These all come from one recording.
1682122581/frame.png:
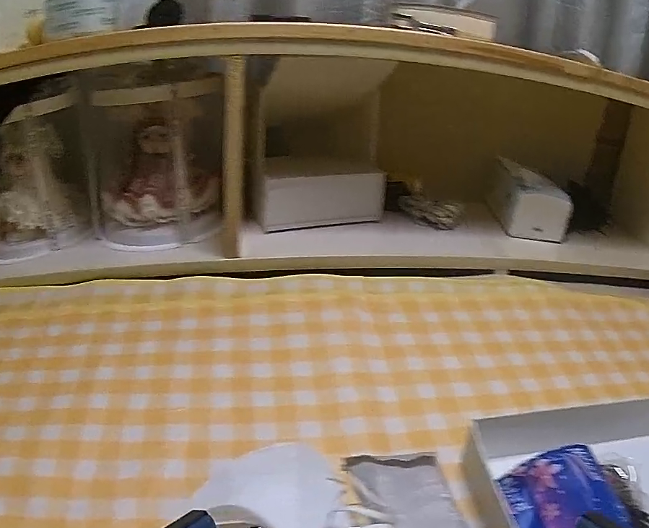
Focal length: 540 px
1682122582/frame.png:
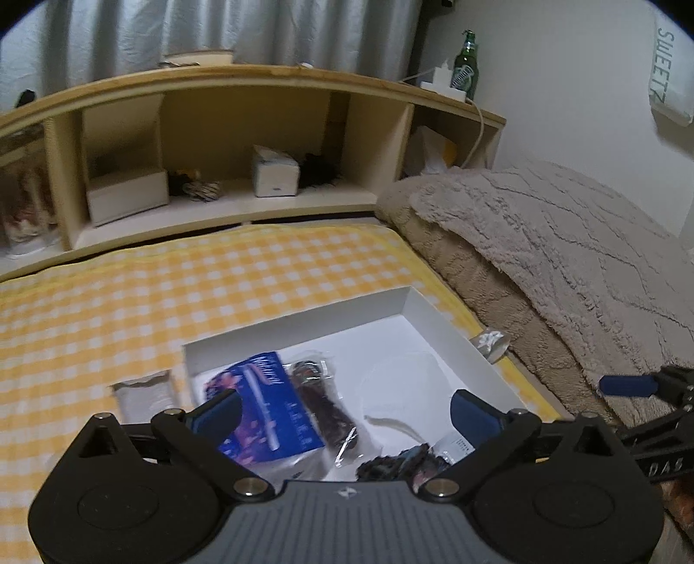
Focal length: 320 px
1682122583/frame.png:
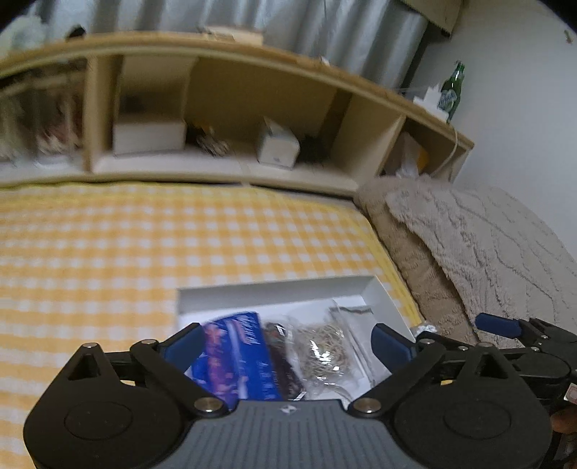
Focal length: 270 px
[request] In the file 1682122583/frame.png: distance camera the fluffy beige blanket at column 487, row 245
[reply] I'd estimate 0.405 m.
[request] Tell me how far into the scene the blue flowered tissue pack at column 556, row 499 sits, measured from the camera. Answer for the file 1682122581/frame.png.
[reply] Roughly 0.337 m from the viewpoint.
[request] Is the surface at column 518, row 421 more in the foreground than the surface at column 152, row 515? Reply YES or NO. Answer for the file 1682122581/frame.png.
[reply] NO
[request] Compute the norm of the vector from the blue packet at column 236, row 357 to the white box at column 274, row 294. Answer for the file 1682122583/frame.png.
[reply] Around 0.134 m, point to point.
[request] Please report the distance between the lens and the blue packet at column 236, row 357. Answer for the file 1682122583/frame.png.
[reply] Roughly 0.262 m from the viewpoint.
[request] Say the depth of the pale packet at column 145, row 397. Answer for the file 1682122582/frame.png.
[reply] The pale packet at column 145, row 397 sits about 0.292 m away.
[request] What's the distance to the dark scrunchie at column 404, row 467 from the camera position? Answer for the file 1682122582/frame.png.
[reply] Somewhere near 0.251 m.
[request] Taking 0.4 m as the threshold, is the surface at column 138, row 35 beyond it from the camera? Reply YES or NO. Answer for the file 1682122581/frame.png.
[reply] YES
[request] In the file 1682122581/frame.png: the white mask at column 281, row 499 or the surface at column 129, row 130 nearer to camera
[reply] The white mask at column 281, row 499 is closer.
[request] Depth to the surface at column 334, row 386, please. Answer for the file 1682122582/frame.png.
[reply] It's roughly 0.365 m from the lens.
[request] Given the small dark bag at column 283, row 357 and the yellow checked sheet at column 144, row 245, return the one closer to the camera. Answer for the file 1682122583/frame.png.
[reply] It's the small dark bag.
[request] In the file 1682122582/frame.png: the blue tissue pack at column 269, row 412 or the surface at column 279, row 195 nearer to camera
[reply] Going with the blue tissue pack at column 269, row 412.
